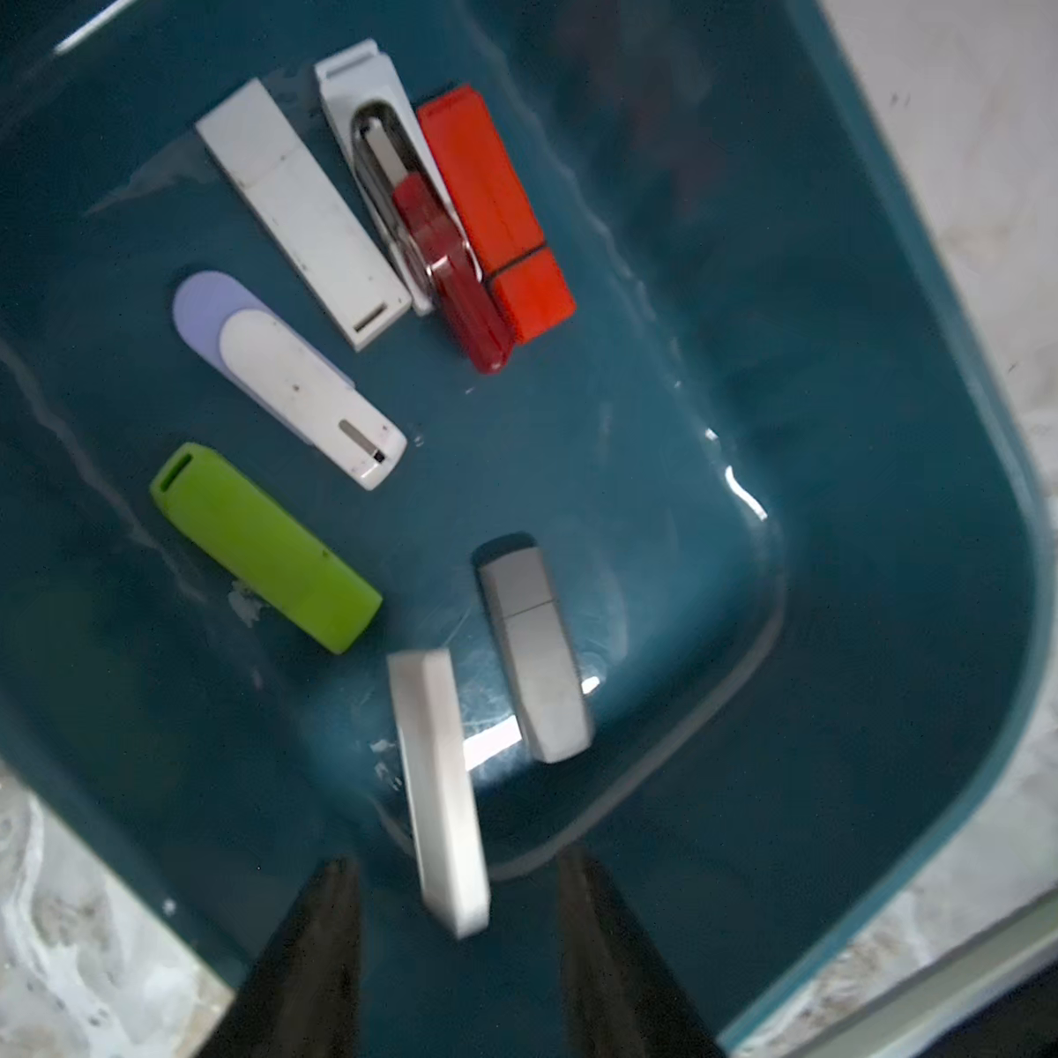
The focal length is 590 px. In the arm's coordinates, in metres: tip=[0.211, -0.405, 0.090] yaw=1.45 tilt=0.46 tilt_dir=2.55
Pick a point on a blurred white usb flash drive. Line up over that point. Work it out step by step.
Blurred white usb flash drive: pixel (440, 788)
Where the gripper would land: (433, 794)
Offset right in the image ~ 0.001 m
Offset up in the image ~ 0.001 m
Image right, in the arm's axes = (cos(yaw), sin(yaw)) = (cos(1.45), sin(1.45)) = (0.121, 0.993)
Image up, in the arm's axes = (-sin(yaw), cos(yaw)) = (-0.993, 0.121)
Move = offset right * image right + offset up * image up = 0.001 * (0.121, 0.993) + 0.001 * (-0.993, 0.121) = (-0.001, 0.001) m
Target = tip + move = (0.211, -0.405) + (-0.001, 0.001) = (0.210, -0.404) m
Length of the move = sqrt((-0.001)**2 + 0.001**2) = 0.001 m
Already lined up (within 0.02 m)? 0.001 < 0.02, so yes
